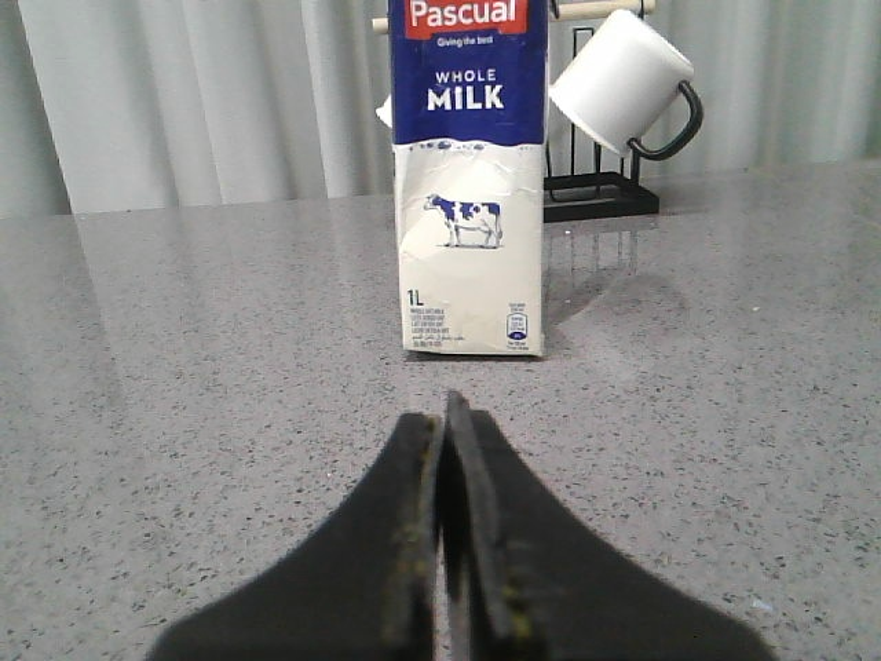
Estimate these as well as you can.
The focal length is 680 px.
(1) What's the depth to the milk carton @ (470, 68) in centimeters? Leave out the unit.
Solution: 30.7
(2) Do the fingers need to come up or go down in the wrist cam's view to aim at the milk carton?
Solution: up
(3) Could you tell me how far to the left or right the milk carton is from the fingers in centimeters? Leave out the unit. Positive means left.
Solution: -1.7
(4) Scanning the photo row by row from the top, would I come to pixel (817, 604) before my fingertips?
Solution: no
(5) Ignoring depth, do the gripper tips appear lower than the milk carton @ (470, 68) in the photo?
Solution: yes
